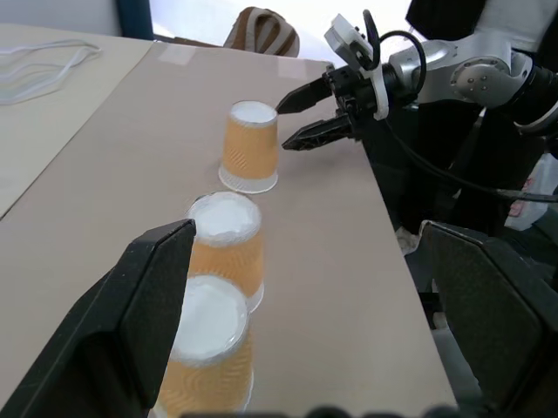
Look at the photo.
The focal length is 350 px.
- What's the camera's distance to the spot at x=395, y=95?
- 0.378 m
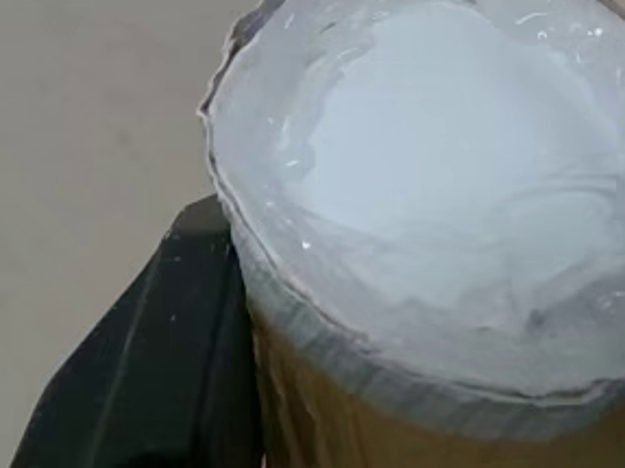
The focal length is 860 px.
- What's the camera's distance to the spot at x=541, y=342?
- 0.065 m
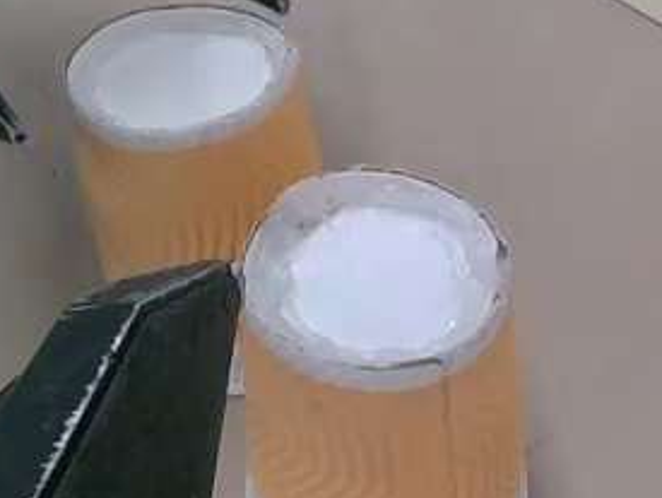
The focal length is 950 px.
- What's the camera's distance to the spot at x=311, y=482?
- 0.208 m
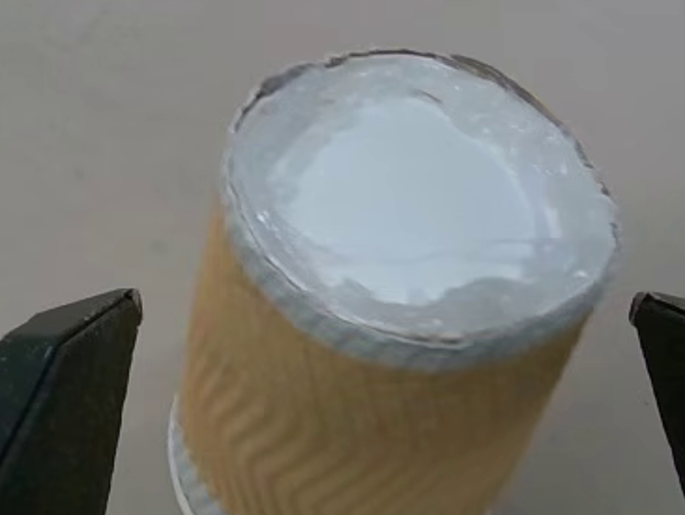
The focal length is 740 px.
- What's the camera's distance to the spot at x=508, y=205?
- 0.095 m
